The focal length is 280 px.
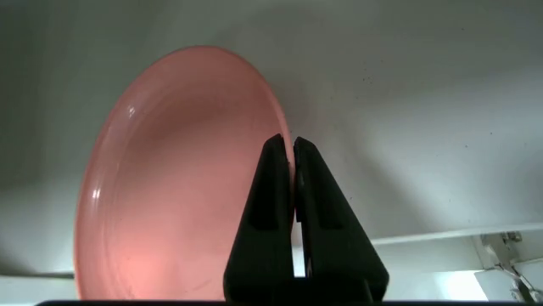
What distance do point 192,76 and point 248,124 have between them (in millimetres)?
49

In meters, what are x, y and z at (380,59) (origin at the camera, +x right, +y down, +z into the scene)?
(0.065, -0.056, 0.161)

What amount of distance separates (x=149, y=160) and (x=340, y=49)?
5.60 inches

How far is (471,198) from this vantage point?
0.118 meters

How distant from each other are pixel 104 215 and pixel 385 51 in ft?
0.666

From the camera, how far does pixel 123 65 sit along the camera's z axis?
25.7 centimetres

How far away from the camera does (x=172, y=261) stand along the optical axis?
0.161 metres

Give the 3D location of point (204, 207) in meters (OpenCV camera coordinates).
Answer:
(-0.038, 0.032, 0.163)

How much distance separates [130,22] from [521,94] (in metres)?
0.325

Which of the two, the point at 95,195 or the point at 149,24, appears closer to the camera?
the point at 95,195

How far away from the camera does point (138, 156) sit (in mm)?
183

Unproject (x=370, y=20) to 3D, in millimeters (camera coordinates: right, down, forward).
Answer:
(65, -85, 175)

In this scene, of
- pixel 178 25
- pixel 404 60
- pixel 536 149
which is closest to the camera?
pixel 536 149

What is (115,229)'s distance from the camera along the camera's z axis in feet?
0.577

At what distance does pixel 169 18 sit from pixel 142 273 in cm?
22.4

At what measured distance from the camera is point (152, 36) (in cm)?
26.0

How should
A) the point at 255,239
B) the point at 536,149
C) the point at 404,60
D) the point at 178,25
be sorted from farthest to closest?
1. the point at 178,25
2. the point at 404,60
3. the point at 536,149
4. the point at 255,239

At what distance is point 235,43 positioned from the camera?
0.214 m

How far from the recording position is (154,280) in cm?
15.8

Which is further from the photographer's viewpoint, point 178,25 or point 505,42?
point 178,25

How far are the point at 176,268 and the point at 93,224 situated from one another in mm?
66

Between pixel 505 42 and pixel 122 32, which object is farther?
pixel 122 32

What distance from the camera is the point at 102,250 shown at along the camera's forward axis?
0.172 metres
